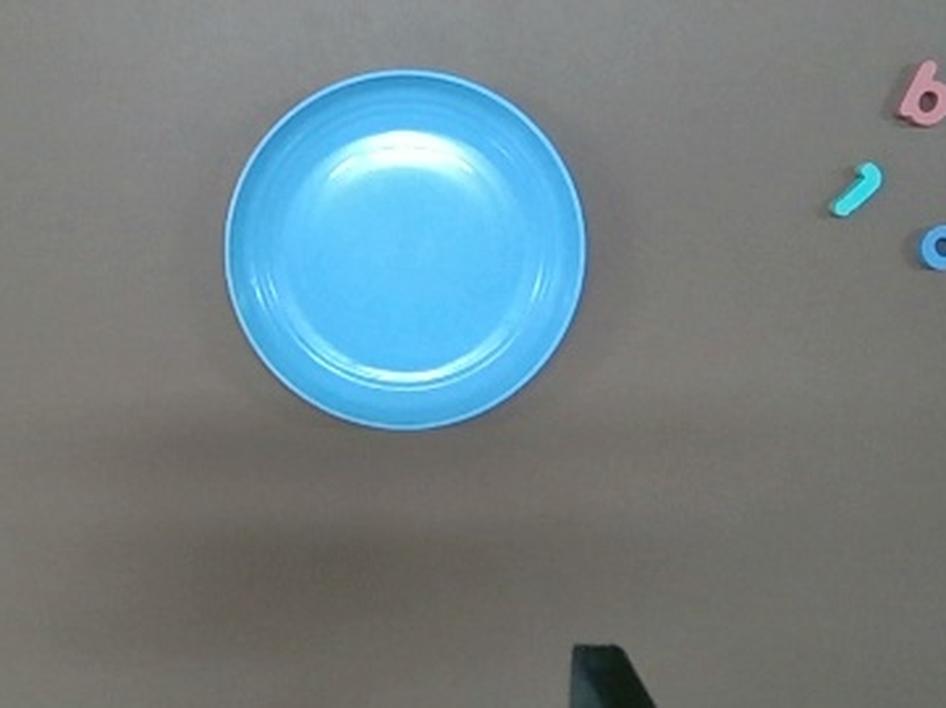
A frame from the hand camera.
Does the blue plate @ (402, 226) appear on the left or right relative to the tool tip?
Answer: right
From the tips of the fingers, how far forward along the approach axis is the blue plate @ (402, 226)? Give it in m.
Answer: approx. 0.415 m
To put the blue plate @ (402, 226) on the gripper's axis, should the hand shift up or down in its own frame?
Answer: up
